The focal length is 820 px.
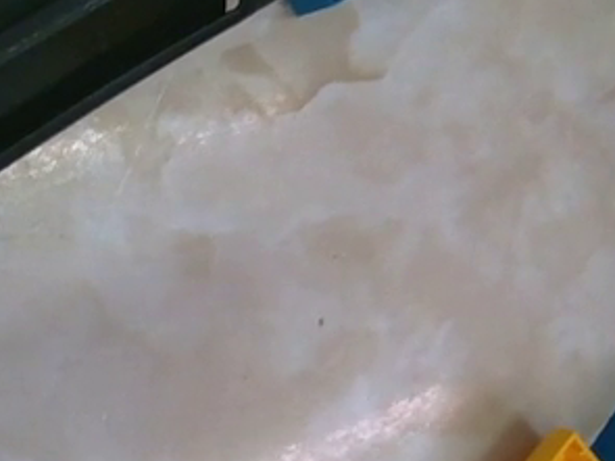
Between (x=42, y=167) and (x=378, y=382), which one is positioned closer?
(x=42, y=167)

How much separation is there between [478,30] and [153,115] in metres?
0.098

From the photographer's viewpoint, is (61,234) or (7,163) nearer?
(7,163)

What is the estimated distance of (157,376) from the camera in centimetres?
20.2

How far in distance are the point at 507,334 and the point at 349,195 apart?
2.77 inches

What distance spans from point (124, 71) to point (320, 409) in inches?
4.32

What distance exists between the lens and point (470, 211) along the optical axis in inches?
9.46

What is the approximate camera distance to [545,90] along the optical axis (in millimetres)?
249

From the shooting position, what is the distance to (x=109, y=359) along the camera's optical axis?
0.196 metres

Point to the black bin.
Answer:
[7, 42]

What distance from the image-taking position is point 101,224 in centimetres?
19.2

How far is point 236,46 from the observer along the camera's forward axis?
0.204 meters

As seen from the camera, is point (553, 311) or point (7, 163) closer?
point (7, 163)

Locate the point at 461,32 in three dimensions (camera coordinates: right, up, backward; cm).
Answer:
(4.3, 5.5, -23.4)

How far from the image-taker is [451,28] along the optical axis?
0.232 m

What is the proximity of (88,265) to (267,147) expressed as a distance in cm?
5.4

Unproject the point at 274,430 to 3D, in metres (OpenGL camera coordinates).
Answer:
(-0.009, -0.054, -0.218)

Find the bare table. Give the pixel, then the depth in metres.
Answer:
(297,293), 0.217 metres

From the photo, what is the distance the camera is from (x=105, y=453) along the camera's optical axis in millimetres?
197
